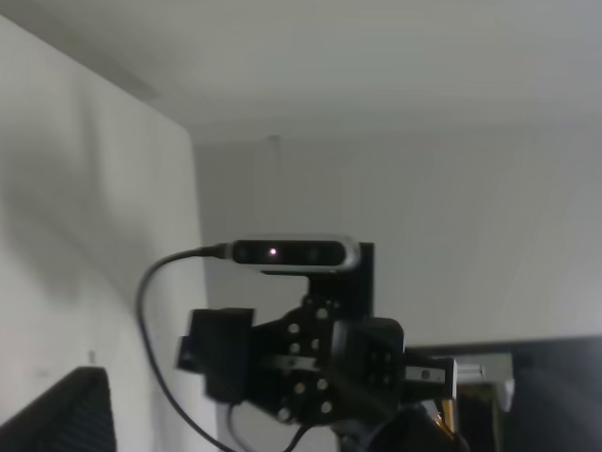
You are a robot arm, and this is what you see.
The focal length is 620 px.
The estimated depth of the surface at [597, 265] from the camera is 37in.
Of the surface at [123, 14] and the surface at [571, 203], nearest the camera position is the surface at [123, 14].
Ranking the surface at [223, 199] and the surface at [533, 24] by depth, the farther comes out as the surface at [223, 199].
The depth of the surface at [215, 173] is 34in.
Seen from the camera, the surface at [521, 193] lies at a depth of 36in.
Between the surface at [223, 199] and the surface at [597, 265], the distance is 22in.
